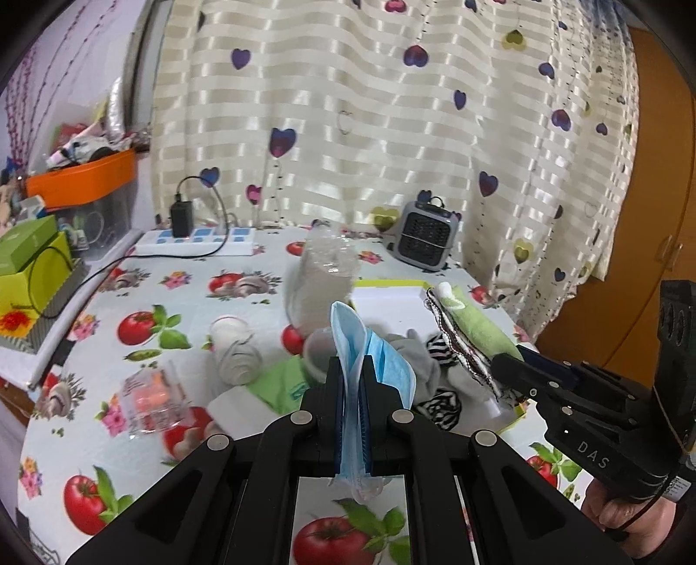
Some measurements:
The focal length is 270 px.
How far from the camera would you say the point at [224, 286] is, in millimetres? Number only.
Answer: 396
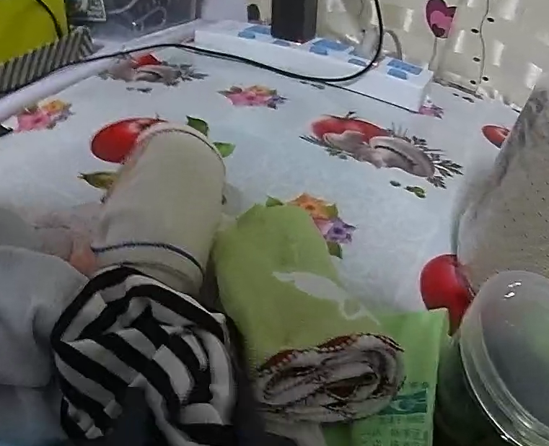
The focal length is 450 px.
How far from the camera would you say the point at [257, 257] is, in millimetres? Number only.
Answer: 173
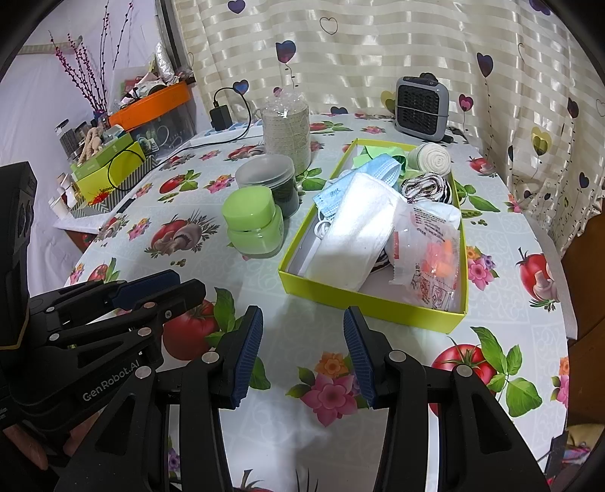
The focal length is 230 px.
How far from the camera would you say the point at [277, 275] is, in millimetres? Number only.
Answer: 227
